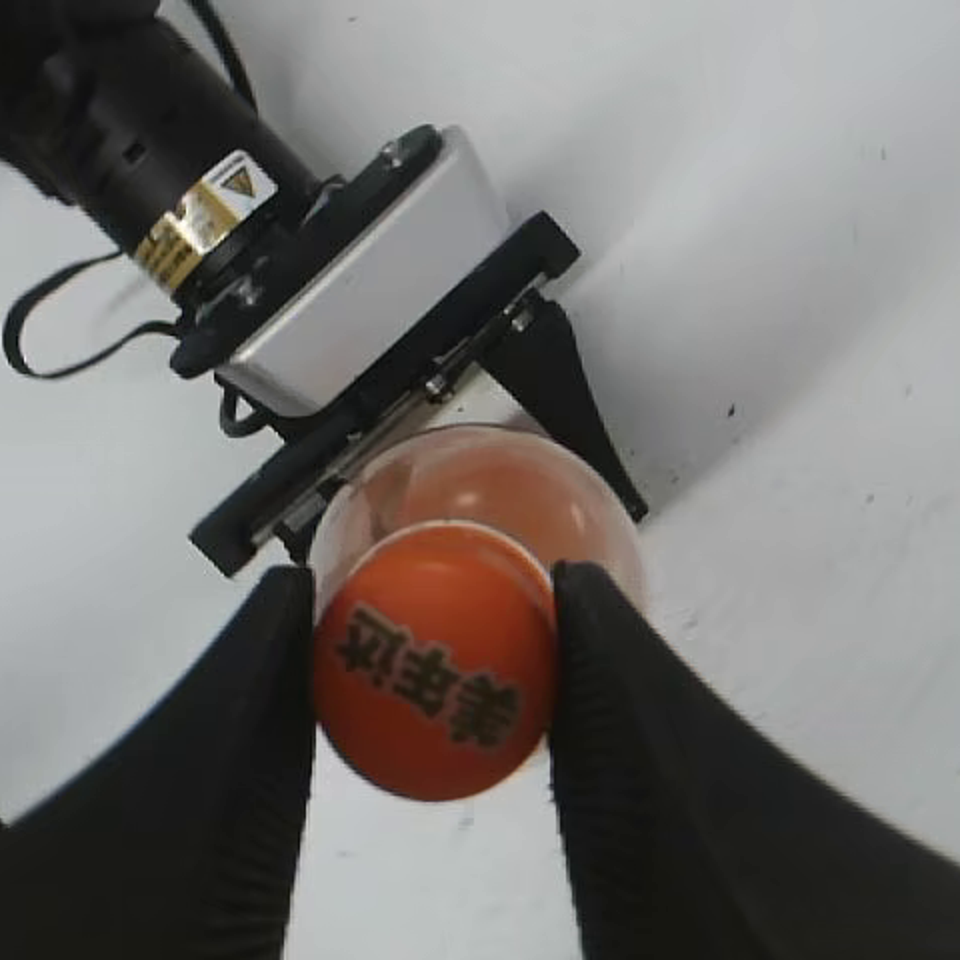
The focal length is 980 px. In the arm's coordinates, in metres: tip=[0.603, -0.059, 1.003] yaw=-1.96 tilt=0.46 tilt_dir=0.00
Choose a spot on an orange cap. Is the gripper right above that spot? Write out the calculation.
Orange cap: at (435, 651)
Spot straight below the gripper: (436, 649)
Error right in the picture ≈ 0.002 m
Error up in the picture ≈ 0.003 m
Picture right, in the arm's axes = (cos(yaw), sin(yaw)) = (cos(-1.96), sin(-1.96)) = (-0.379, -0.925)
Picture up, in the arm's axes = (-sin(yaw), cos(yaw)) = (0.925, -0.379)
Move = error right · picture right + error up · picture up = 0.002 · (-0.379, -0.925) + 0.003 · (0.925, -0.379) = (0.002, -0.003) m
Goal = tip + move = (0.603, -0.059) + (0.002, -0.003) = (0.605, -0.062) m
Distance to move = √(0.002² + (-0.003)²) = 0.004 m
Lined up (within 0.02 m)? 0.004 < 0.02, so yes
